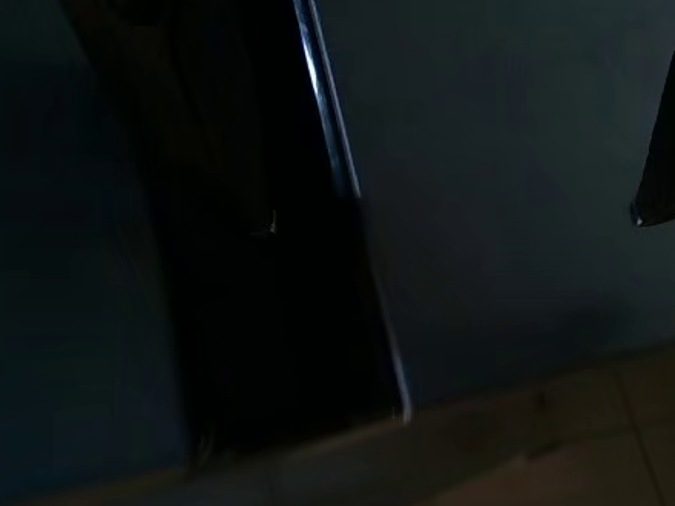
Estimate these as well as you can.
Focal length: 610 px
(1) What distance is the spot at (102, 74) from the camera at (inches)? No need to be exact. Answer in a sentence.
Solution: The spot at (102, 74) appears at a camera distance of 3 inches.
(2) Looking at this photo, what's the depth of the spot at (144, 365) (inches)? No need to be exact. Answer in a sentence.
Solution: The spot at (144, 365) has a depth from the camera of 4 inches.
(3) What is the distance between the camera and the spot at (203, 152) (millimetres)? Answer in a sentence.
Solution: Measured from the camera, the spot at (203, 152) is 81 millimetres away.
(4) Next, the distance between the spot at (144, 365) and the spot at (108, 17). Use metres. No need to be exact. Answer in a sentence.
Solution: Taking depth into account, the spot at (144, 365) and the spot at (108, 17) are 0.05 metres apart.
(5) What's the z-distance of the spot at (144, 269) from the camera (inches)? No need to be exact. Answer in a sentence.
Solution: The spot at (144, 269) appears at a camera distance of 4 inches.
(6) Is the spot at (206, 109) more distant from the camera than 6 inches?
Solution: no
